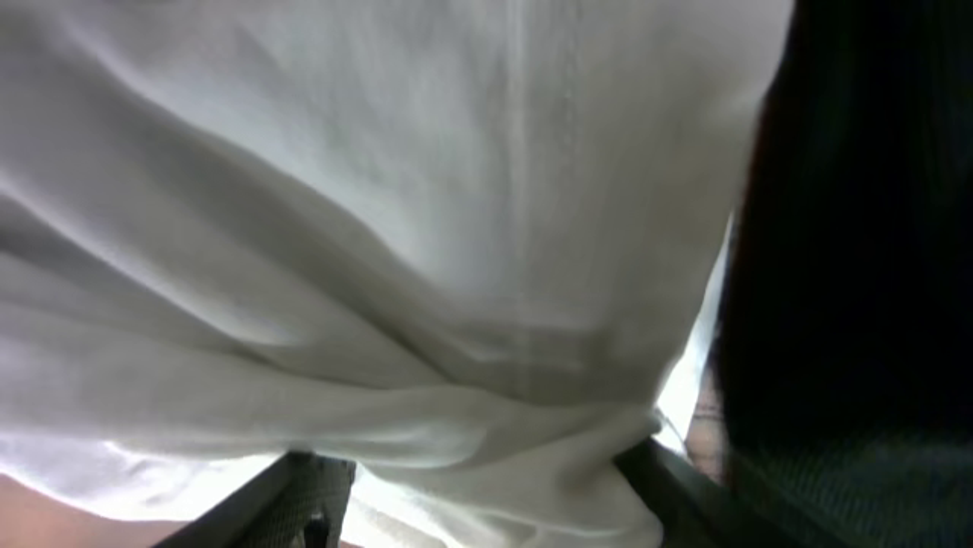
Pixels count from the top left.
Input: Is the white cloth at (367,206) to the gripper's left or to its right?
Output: Left
